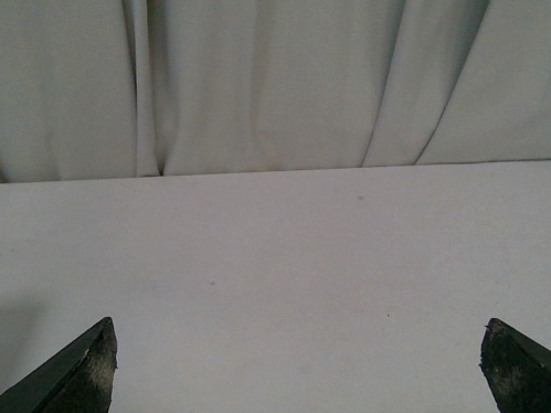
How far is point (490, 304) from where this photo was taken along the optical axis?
1.290ft

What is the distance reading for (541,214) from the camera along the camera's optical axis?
1.773 ft

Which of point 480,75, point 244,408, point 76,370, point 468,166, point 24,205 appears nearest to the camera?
point 76,370

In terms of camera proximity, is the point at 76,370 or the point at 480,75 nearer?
the point at 76,370

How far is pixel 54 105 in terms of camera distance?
0.516m

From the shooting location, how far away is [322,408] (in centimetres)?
28.9

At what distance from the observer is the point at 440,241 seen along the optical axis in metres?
0.483

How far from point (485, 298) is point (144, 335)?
0.301 meters

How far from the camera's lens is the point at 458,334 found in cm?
35.8

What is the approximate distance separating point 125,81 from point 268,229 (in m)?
0.238

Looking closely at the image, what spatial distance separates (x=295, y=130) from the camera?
0.593 meters

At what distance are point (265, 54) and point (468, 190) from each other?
0.316m

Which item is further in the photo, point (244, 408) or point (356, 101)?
point (356, 101)

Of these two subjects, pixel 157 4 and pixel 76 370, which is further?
pixel 157 4

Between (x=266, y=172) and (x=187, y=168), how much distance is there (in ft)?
0.366

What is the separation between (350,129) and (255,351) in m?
0.366

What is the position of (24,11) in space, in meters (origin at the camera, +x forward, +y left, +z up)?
(0.456, 0.263, 0.204)

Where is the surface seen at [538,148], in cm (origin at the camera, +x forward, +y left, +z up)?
(67.9, -39.3, 8.6)

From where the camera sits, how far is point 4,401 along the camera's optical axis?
6.7 cm

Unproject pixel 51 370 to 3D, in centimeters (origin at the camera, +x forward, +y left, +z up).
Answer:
(7.5, 4.0, -2.9)

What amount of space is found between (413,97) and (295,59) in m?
0.171

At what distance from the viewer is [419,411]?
29.1 centimetres

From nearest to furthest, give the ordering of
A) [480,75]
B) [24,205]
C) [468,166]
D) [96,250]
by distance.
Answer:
[96,250] → [24,205] → [480,75] → [468,166]
